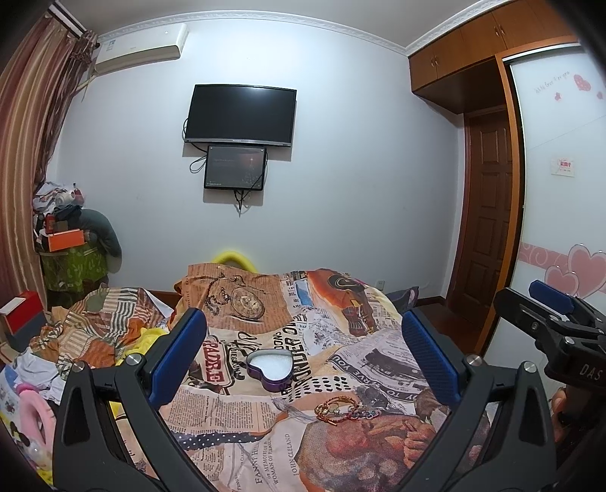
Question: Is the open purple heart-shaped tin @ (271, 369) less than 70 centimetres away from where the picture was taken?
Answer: Yes

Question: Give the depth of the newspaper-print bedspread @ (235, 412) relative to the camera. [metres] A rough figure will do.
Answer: I'd say 0.30 metres.

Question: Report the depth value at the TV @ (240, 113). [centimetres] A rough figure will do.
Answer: 133 centimetres from the camera.

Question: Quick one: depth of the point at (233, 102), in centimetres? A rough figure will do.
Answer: It's about 130 centimetres away.

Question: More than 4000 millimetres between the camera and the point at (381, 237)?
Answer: No

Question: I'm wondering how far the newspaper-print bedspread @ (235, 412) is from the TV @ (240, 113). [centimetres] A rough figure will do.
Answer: They're about 157 centimetres apart.

